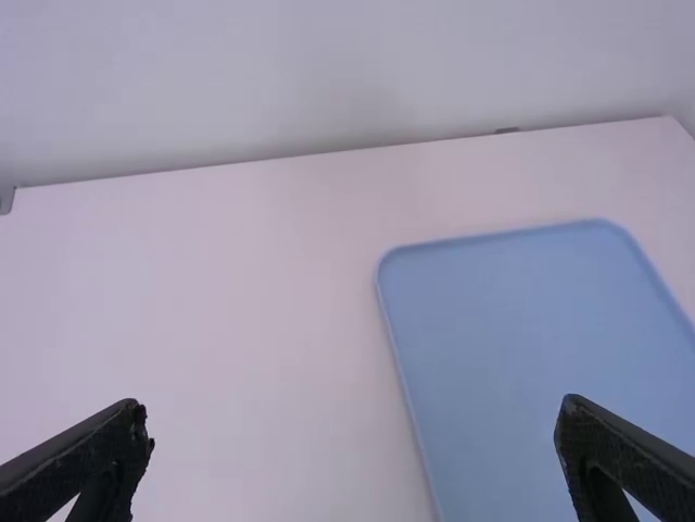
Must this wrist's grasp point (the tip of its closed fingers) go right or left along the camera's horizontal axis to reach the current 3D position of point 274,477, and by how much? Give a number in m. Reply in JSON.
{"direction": "left", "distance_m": 0.054}

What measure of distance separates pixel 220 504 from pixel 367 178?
32.4cm

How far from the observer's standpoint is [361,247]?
16.10 inches

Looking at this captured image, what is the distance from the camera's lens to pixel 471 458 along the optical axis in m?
0.32

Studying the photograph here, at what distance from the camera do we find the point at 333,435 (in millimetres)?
319

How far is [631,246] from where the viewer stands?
43.0 centimetres

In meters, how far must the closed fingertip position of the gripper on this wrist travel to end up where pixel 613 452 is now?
0.05

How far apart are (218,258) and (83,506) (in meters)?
0.32

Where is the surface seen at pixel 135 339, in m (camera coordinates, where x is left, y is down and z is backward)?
(0.175, 0.060, -0.346)

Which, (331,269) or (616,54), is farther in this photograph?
(616,54)

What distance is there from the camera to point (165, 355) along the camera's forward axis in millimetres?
341

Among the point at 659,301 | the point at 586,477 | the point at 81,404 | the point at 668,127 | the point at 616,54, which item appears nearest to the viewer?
the point at 586,477

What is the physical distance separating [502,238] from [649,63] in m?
0.29

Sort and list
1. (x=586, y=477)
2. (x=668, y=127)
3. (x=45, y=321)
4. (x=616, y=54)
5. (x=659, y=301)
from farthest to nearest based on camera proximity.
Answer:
(x=668, y=127) > (x=616, y=54) > (x=659, y=301) > (x=45, y=321) > (x=586, y=477)

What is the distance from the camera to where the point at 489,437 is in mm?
325

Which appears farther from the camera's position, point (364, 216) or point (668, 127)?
point (668, 127)

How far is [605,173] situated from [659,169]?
0.07 metres

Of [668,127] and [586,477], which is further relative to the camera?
[668,127]

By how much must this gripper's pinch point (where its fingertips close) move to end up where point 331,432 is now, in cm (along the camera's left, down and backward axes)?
(1.4, 9.0, -22.5)

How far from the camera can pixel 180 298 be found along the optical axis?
36.8cm

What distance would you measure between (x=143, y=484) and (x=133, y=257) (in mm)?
193

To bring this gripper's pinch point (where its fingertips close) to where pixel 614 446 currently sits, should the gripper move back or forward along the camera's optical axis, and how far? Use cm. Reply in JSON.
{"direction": "back", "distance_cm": 2.1}

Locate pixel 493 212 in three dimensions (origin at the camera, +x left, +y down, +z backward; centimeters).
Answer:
(-15.1, -5.6, -44.4)

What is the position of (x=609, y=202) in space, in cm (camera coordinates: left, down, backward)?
(-28.7, -6.9, -46.4)

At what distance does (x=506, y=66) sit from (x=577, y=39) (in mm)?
75

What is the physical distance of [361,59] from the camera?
403mm

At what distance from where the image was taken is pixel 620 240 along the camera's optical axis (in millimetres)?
435
